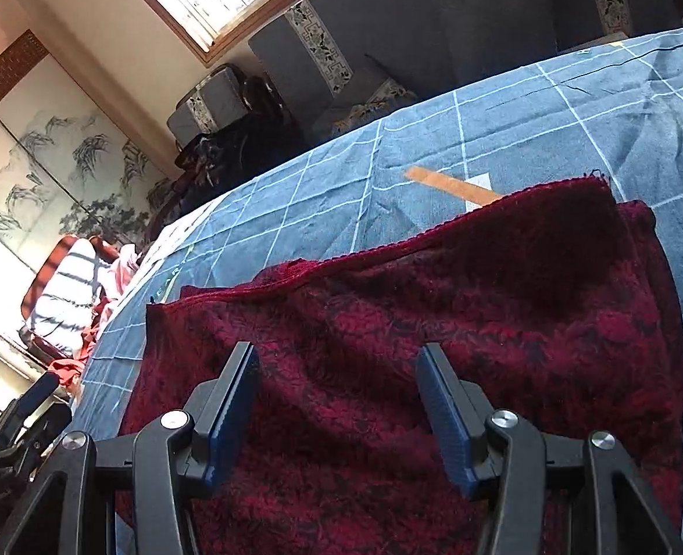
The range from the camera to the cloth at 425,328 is 17.2 cm.
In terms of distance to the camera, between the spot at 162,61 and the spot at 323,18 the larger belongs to the spot at 162,61.
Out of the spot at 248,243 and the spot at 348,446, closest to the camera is the spot at 348,446.
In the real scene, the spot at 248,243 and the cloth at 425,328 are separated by 36.3 cm, point to point.
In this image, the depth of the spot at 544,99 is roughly 30.2 cm.
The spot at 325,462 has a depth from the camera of 16.5 cm.
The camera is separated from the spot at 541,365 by 12.9 cm.
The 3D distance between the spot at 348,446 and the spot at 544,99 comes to 37.2 cm.
